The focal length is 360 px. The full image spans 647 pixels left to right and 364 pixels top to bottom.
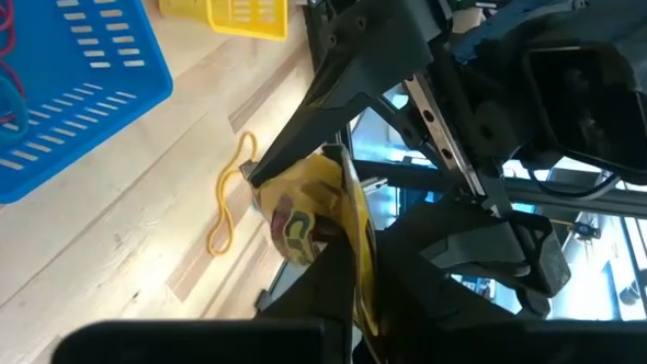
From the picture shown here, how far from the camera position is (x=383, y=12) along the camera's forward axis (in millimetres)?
118

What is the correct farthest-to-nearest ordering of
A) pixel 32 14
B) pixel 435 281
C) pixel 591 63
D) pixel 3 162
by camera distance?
pixel 32 14, pixel 3 162, pixel 591 63, pixel 435 281

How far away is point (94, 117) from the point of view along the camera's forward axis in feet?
0.636

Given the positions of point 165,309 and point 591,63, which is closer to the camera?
point 591,63

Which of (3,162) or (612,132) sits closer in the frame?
(612,132)

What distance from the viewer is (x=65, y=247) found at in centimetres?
23.1

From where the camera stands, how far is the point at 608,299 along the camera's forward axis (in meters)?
2.532

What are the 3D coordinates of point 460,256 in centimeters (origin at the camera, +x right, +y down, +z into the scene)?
(5.9, 3.2, 15.2)

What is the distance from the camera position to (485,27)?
14.6 centimetres

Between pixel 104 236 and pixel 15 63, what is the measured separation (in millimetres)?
121

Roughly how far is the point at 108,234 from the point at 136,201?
0.104 ft

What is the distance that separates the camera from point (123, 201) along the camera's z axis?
0.877ft

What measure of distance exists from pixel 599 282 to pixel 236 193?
10.623ft

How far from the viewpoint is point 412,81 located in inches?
5.83

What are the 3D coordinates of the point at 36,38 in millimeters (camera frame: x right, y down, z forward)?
(-157, -78, 198)

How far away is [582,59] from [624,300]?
3.294 metres

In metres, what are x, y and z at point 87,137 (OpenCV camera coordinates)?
(-0.118, -0.022, 0.180)

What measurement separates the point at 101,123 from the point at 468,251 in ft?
0.638

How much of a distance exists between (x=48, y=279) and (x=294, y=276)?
0.386m

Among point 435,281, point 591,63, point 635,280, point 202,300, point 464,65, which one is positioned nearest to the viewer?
point 435,281

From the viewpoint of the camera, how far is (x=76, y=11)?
0.202m

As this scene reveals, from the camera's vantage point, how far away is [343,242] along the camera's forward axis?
96 millimetres

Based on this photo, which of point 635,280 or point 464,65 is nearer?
point 464,65
